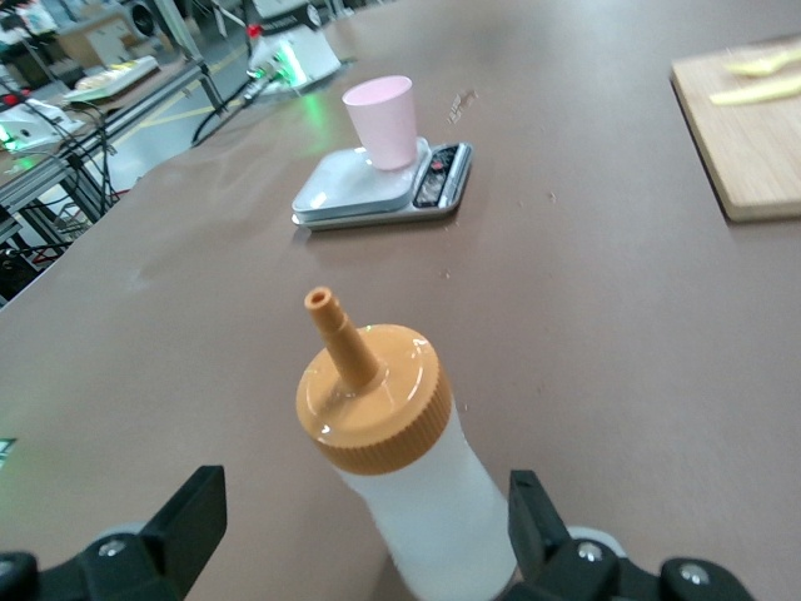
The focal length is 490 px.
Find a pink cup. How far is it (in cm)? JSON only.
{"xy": [379, 103], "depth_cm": 49.7}
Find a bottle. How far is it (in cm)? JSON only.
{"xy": [377, 407], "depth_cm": 15.2}
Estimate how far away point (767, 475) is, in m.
0.26
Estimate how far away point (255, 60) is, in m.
1.07
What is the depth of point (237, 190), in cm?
74.1
